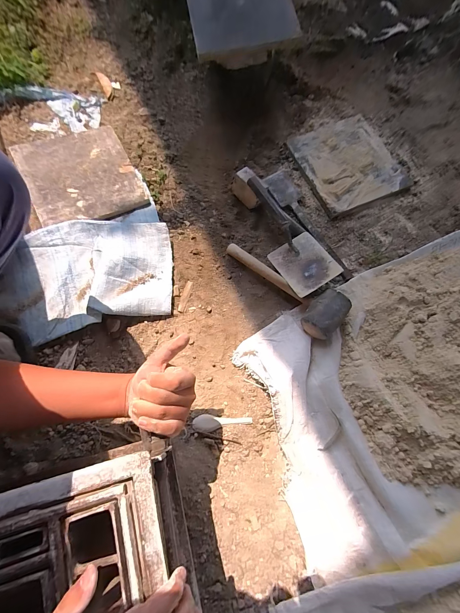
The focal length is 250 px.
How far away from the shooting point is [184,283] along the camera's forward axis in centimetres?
58.0

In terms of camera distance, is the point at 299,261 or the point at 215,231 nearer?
the point at 299,261

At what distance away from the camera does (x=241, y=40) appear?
0.679 m

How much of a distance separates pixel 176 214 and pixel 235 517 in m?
0.646

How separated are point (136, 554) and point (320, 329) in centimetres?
41.5

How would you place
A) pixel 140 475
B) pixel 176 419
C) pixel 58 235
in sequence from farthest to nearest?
pixel 58 235 > pixel 176 419 > pixel 140 475

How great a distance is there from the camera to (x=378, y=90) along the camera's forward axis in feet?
2.595

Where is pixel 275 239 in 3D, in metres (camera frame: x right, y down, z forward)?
(0.111, -0.163, 0.619)

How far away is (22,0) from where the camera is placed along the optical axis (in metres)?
0.751

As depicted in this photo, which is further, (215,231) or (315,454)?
(215,231)

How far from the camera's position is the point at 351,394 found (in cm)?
51.4

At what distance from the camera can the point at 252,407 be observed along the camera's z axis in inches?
19.75

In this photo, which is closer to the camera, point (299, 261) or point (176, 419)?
point (176, 419)

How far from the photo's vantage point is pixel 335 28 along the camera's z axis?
819 millimetres

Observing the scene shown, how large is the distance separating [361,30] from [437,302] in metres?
0.912

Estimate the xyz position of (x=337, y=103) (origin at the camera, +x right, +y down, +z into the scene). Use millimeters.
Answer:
(306, -578, 725)

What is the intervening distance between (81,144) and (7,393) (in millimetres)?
600

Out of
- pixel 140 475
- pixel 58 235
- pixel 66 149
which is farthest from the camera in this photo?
pixel 66 149

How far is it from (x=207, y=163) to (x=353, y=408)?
67.6 centimetres

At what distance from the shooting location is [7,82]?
633 millimetres

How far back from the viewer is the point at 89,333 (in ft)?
1.751

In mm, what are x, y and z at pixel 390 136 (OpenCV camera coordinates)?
(451, -479, 717)

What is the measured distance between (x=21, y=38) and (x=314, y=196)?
0.978 m
